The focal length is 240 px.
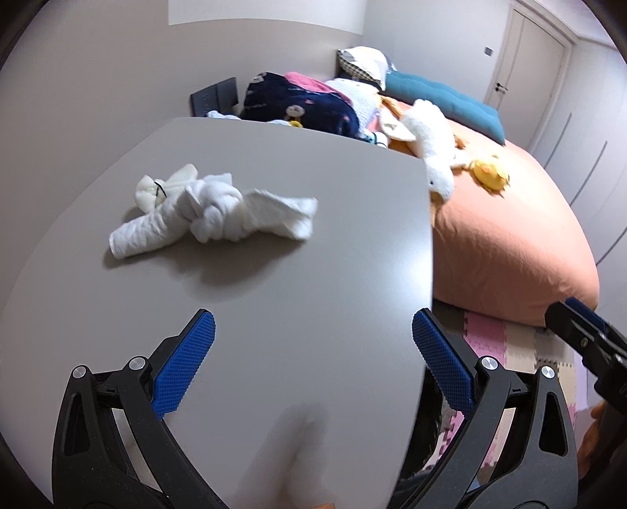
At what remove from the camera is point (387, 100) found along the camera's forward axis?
1310mm

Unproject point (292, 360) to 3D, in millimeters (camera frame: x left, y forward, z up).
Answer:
(16, 152, -75)

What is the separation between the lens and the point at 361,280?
19.7 cm

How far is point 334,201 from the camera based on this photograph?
254mm

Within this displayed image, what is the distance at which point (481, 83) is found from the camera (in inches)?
68.79

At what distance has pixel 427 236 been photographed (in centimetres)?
23.6

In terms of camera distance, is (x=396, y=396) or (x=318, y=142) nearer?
(x=396, y=396)

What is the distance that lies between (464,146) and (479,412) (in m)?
1.427

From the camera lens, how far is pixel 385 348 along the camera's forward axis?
0.532 feet

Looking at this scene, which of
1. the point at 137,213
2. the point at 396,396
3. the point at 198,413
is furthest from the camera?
the point at 137,213

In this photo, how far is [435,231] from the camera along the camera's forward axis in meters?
0.736

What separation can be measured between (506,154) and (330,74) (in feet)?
4.449

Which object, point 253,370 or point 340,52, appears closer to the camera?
point 253,370

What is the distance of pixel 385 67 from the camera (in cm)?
138.9

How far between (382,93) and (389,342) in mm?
1802

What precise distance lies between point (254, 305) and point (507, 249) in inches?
36.51

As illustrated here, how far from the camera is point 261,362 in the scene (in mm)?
149

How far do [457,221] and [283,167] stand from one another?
67.8cm

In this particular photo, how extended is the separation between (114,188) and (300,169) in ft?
0.891

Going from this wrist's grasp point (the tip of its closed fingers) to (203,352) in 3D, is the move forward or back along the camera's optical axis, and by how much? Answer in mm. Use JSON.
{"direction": "back", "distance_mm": 33}

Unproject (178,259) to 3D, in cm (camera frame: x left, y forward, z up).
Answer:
(12.2, 19.2, -0.8)

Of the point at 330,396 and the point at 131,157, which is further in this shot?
the point at 131,157

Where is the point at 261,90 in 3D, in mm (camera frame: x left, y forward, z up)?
(134, 501, 401)

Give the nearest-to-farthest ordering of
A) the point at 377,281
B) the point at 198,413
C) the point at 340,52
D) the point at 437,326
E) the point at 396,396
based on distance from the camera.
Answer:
1. the point at 437,326
2. the point at 198,413
3. the point at 396,396
4. the point at 377,281
5. the point at 340,52

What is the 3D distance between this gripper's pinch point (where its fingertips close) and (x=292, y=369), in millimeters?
51

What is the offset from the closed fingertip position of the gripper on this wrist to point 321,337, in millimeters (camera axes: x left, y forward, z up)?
(-4, 34, -27)

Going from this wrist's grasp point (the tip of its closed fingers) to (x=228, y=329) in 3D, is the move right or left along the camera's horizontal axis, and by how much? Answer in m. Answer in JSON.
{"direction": "left", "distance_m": 0.062}
